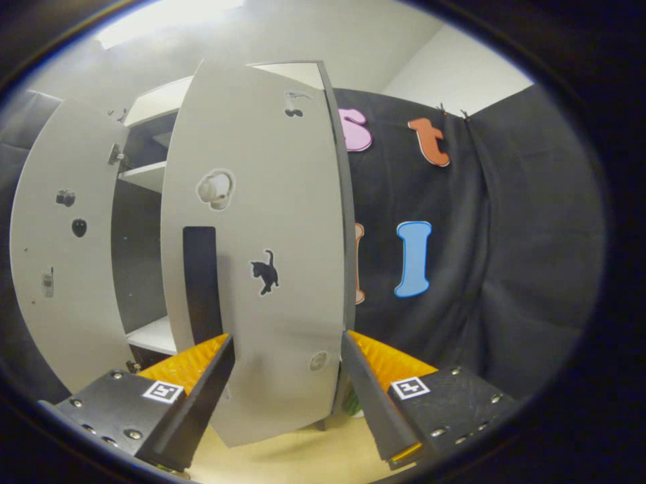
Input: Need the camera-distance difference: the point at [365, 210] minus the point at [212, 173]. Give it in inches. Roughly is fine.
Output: 21
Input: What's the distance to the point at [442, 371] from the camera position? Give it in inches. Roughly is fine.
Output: 3
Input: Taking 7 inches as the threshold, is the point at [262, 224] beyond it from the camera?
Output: Yes
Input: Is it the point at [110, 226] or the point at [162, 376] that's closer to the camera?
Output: point at [162, 376]
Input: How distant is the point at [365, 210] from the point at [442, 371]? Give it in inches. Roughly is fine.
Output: 27
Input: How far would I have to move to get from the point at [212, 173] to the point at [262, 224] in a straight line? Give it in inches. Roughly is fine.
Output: 4
